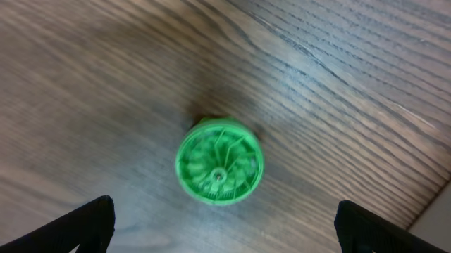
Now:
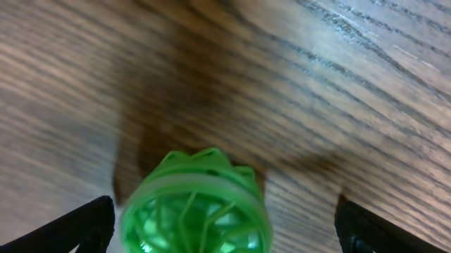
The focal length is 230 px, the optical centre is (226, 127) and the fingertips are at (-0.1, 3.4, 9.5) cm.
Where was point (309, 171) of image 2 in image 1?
[285, 134]
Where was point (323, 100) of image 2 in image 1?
[294, 91]
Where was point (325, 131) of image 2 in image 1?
[295, 109]
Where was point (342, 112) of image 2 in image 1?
[304, 98]
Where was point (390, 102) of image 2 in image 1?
[331, 94]
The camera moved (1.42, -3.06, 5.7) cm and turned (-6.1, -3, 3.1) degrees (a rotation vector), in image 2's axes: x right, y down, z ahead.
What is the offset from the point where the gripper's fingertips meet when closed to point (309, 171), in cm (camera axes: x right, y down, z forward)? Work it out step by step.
Match in image 1: (285, 134)
Lens distortion: small
Corrected for the turn = (285, 134) rotated by (6.1, 3, -3.1) degrees = (298, 106)
Shift in y = 106 - 171 = -65 px
Pixels from centre = 106 - 127 = -21 px
Depth = (focal length · move down - pixels from centre · move ahead) / shift = (230 · (-3.06) - (-21) · 5.7) / (-65) = (-703.8 - (-119.7)) / (-65) = -584.1 / (-65) = 9.0 cm
Right of the camera = (x - centre x) · depth / focal length = (309 - 226) · 9.0 / 230 = 3.2 cm
Down from the camera = (y - centre y) · depth / focal length = (171 - 127) · 9.0 / 230 = 1.7 cm
From the fingertips = (right, down, depth) - fingertips = (3.2, 1.7, 9.0) - (-0.1, 3.4, 9.5) = (3.3, -1.7, -0.5) cm
Would the fingertips close on that exact spot? maybe
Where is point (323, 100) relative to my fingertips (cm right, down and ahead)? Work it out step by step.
Match in image 1: (294, 91)
Lens distortion: small
Corrected for the turn = (294, 91) rotated by (6.1, 3, -3.1) degrees = (306, 60)
Shift in y = 60 - 100 = -40 px
Pixels from centre = 60 - 127 = -67 px
Depth = (focal length · move down - pixels from centre · move ahead) / shift = (230 · (-3.06) - (-67) · 5.7) / (-40) = (-703.8 - (-381.9)) / (-40) = -321.9 / (-40) = 8.0 cm
Right of the camera = (x - centre x) · depth / focal length = (323 - 226) · 8.0 / 230 = 3.4 cm
Down from the camera = (y - centre y) · depth / focal length = (100 - 127) · 8.0 / 230 = -0.9 cm
From the fingertips = (right, down, depth) - fingertips = (3.4, -0.9, 8.0) - (-0.1, 3.4, 9.5) = (3.5, -4.3, -1.5) cm
Would the fingertips close on that exact spot? no
